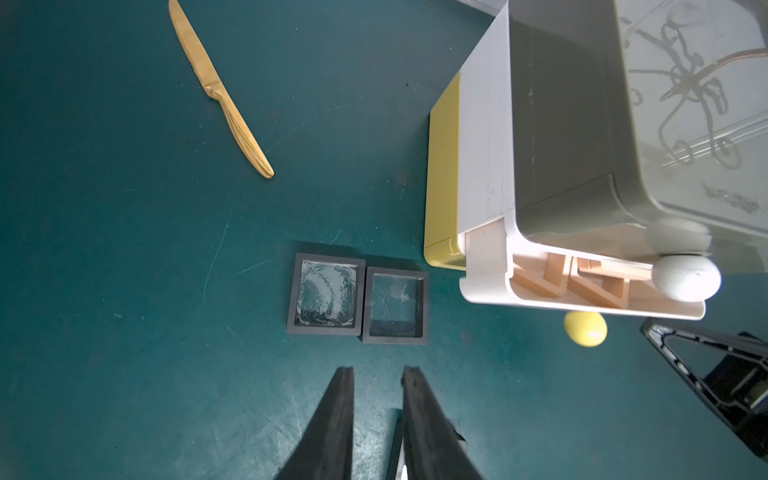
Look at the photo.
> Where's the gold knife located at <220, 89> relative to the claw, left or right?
Left.
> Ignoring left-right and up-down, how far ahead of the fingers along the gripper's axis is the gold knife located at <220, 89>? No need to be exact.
0.25 meters.
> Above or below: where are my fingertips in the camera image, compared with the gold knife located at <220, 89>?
Below.
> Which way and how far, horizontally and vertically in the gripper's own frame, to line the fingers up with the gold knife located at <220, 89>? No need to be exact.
0.17 meters left, then 0.09 meters up.
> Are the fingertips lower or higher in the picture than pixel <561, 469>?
Higher.
